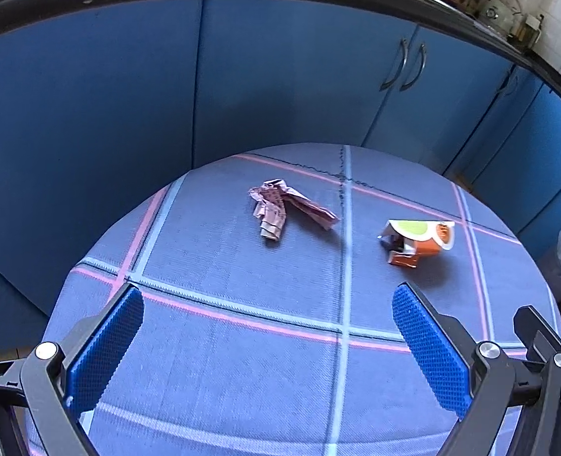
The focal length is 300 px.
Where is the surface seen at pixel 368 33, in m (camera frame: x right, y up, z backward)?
(0.133, 0.279, -0.367)

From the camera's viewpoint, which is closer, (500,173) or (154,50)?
(154,50)

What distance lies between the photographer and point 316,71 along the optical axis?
384 mm

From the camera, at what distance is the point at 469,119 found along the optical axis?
870mm

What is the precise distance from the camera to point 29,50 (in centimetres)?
16.4

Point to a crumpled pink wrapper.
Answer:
(273, 206)

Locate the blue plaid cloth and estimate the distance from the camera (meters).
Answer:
(249, 381), 0.186 meters

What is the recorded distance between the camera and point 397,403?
0.640 ft

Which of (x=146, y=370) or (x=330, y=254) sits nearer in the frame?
(x=146, y=370)

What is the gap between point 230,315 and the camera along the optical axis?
0.21 meters

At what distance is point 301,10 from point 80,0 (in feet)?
0.80

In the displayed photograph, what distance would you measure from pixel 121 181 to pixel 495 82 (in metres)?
1.11

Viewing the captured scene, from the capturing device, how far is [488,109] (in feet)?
2.97

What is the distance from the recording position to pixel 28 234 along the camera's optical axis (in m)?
0.33

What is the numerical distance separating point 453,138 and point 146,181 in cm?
99.6

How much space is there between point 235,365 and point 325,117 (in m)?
0.41

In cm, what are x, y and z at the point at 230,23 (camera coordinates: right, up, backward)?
(-5.1, 21.3, -26.5)

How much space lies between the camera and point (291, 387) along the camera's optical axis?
0.19 metres

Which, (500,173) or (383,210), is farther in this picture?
(500,173)
